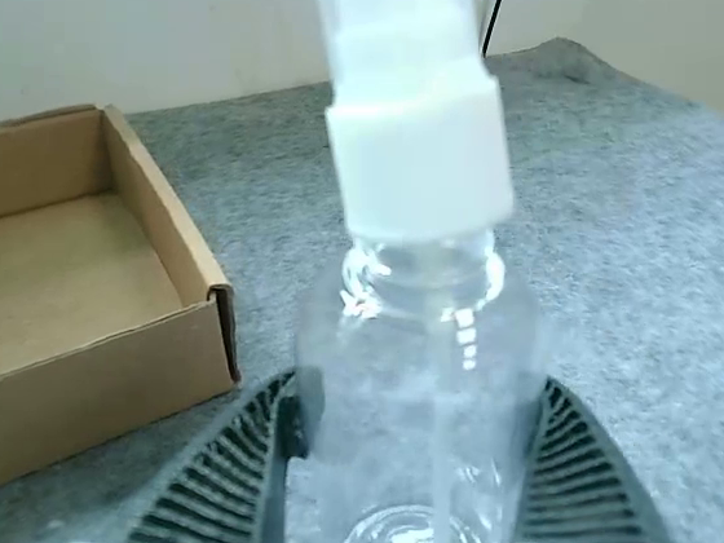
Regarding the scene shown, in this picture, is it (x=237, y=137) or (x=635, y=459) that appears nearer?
(x=635, y=459)

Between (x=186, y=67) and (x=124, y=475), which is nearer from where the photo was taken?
(x=124, y=475)

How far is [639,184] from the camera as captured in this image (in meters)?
0.301

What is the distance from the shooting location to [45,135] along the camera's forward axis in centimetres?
26.2

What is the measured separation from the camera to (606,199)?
28.9 centimetres

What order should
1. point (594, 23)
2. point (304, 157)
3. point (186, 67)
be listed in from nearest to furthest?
point (304, 157)
point (186, 67)
point (594, 23)

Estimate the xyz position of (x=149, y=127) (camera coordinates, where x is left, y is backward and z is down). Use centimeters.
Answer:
(12.6, -35.3, -8.5)

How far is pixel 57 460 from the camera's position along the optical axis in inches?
6.64

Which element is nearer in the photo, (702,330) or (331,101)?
(702,330)

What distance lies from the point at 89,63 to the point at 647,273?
1.041 ft

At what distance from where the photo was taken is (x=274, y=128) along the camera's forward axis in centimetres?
35.1

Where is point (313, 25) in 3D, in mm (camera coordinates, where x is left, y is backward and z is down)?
(32, -389, -163)

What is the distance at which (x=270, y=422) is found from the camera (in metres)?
0.105

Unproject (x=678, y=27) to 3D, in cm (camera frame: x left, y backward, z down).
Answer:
(-29.1, -52.5, -22.4)

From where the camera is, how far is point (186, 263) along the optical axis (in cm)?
19.0

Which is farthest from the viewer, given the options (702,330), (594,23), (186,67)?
(594,23)

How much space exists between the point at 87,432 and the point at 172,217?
0.232ft

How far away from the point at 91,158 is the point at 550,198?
0.723 feet

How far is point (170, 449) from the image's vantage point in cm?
17.5

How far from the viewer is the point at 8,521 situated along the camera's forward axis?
15.8 cm

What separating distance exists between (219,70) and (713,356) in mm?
319

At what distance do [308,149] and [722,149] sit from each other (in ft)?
0.792

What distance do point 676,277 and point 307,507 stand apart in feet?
0.581
